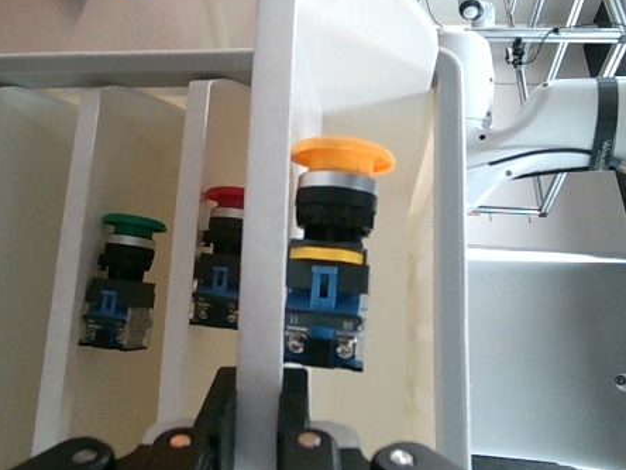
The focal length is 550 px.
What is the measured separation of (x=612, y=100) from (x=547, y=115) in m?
0.070

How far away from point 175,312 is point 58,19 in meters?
0.276

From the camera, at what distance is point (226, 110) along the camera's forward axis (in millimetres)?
310

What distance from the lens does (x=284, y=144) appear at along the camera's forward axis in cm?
15.7

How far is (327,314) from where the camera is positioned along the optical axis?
0.571 ft

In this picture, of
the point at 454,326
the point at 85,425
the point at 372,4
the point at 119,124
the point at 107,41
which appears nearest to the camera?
the point at 372,4

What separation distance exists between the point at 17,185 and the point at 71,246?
70 millimetres

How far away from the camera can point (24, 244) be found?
325 millimetres

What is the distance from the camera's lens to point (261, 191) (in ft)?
0.509

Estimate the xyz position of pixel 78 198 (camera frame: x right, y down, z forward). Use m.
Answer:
(-0.129, -0.020, 0.294)

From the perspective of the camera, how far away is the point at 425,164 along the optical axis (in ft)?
1.005

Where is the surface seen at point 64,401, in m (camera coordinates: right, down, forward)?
(-0.131, 0.087, 0.285)

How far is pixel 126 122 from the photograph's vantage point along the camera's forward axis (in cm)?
33.0

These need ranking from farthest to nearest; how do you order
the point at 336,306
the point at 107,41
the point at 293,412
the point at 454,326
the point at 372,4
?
1. the point at 107,41
2. the point at 454,326
3. the point at 372,4
4. the point at 336,306
5. the point at 293,412

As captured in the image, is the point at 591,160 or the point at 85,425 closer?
the point at 85,425

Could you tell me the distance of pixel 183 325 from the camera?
0.886ft

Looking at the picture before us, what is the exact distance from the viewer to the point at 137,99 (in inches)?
12.61

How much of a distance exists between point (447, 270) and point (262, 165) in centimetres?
13.3

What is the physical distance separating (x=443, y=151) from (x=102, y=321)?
0.678ft

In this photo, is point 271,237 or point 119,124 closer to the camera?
point 271,237

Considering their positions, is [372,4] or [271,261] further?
[372,4]

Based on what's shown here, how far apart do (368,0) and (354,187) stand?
0.078 metres

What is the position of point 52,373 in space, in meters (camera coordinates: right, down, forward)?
(-0.135, 0.071, 0.280)
